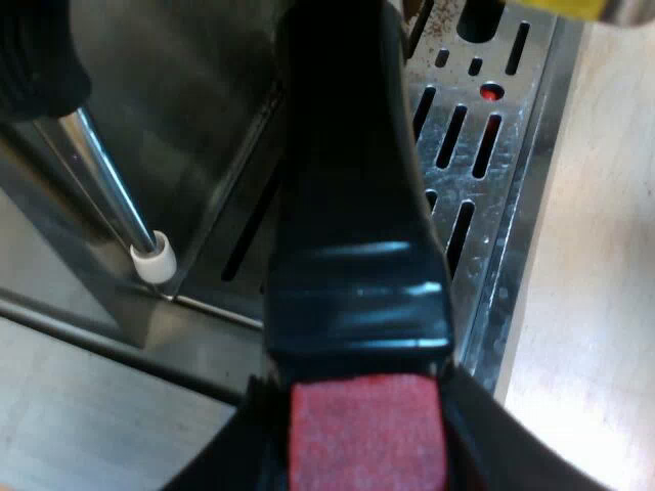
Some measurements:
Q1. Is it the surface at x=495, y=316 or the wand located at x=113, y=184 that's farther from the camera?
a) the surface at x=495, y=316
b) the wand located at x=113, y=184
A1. a) the surface at x=495, y=316

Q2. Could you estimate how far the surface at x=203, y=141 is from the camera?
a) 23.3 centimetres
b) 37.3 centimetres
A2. a) 23.3 centimetres

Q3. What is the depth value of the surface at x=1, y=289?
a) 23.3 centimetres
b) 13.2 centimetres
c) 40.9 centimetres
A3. a) 23.3 centimetres

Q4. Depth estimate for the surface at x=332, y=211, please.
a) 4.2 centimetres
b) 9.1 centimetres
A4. b) 9.1 centimetres

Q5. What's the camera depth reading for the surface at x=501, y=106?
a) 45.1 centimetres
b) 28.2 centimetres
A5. b) 28.2 centimetres

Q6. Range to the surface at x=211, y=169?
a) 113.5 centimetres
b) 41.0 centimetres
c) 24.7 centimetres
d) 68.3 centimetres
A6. c) 24.7 centimetres

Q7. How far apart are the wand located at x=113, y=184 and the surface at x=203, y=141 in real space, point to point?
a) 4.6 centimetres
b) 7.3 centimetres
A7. b) 7.3 centimetres

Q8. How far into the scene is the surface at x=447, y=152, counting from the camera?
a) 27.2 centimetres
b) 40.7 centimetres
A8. a) 27.2 centimetres

